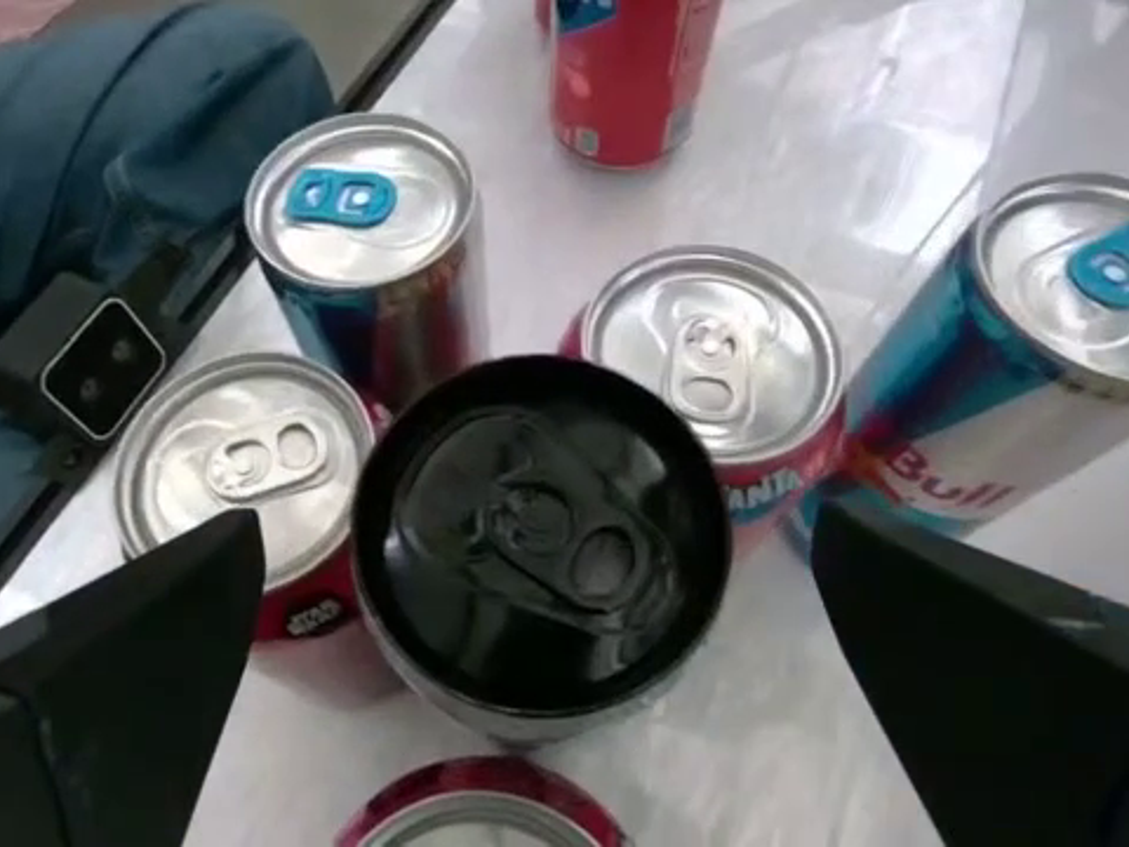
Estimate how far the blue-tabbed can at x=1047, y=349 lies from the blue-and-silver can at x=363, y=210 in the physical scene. 14.1 centimetres
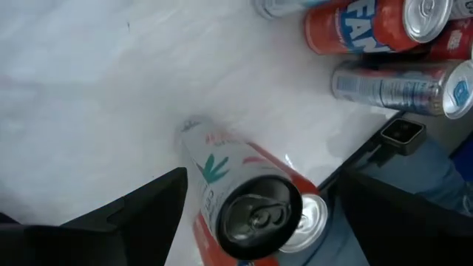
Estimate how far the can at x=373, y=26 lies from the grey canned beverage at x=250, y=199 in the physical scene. 17.7 centimetres
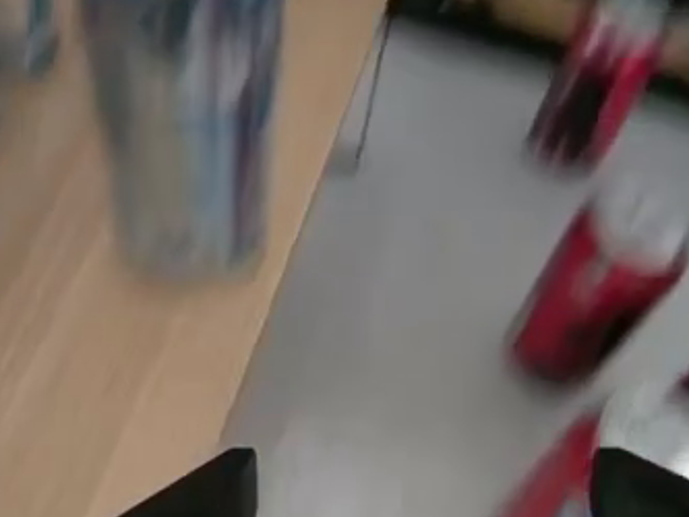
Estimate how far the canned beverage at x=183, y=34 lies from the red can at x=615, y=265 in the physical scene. 24.0 centimetres
